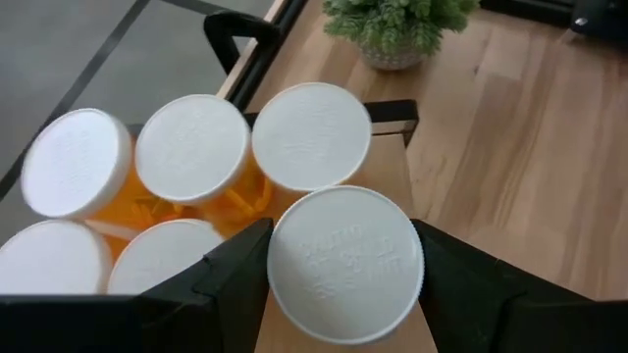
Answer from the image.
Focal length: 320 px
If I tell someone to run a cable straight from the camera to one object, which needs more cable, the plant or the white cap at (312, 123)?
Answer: the plant
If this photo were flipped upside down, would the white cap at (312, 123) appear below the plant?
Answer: no
